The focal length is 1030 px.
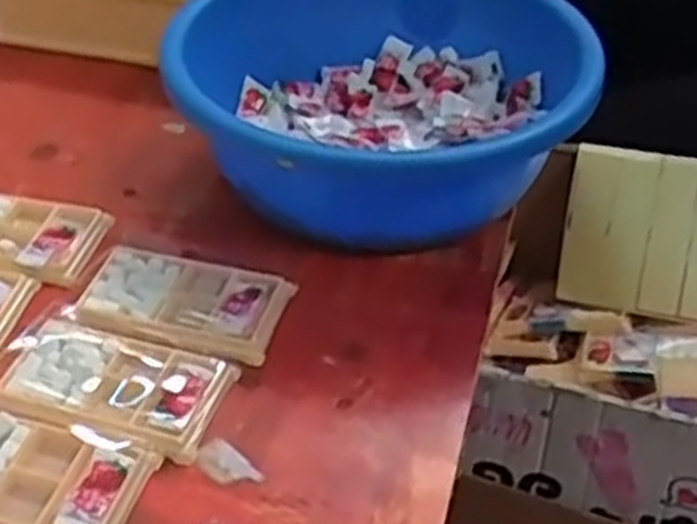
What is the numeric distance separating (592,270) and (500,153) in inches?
22.05

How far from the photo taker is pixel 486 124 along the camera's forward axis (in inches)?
32.65

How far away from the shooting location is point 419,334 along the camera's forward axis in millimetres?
700

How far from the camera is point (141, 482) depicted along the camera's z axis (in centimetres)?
58.7

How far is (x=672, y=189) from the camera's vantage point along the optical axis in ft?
3.59

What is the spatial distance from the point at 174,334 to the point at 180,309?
0.02m

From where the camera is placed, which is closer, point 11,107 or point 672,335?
point 11,107

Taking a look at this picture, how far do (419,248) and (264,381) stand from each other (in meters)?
0.17

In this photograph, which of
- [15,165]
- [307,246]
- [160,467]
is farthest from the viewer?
[15,165]

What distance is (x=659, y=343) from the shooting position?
1.03 metres

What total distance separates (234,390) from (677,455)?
37.6cm

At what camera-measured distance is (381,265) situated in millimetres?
752

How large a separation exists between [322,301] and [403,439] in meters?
0.13

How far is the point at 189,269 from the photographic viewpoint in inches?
28.43

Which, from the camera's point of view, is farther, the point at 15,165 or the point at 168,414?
the point at 15,165

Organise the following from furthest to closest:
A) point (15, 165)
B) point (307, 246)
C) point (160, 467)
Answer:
point (15, 165) → point (307, 246) → point (160, 467)

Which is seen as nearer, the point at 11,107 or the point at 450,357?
the point at 450,357

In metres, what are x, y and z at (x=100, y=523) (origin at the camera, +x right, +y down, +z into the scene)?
(-0.134, 0.141, 0.561)

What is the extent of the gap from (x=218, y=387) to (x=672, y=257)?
2.242 feet

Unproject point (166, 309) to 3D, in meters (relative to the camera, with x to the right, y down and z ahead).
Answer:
(-0.121, 0.031, 0.685)

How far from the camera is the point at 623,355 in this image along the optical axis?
1023 millimetres

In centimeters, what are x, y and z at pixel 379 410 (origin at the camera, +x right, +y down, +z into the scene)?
(1.9, 9.1, 64.2)

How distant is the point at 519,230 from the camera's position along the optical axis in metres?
1.16
